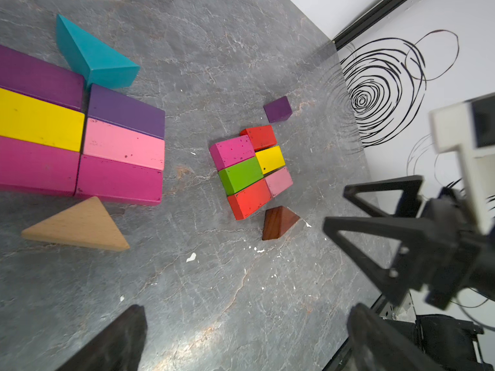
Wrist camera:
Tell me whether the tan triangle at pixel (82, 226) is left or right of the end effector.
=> left
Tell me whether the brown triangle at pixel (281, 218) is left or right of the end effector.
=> right
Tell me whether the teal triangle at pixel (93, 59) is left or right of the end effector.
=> left
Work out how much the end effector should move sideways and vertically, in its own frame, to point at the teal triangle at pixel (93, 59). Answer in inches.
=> 4.5 in left, 3.8 in up
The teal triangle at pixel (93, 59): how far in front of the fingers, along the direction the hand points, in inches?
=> 5.0 in
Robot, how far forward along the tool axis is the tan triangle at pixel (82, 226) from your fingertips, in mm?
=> 51 mm
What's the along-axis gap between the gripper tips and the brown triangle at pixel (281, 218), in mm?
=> 167 mm
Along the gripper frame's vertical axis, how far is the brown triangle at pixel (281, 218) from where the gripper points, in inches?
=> 2.6 in down
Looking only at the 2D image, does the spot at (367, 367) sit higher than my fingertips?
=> no
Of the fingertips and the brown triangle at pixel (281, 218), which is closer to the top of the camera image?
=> the brown triangle at pixel (281, 218)
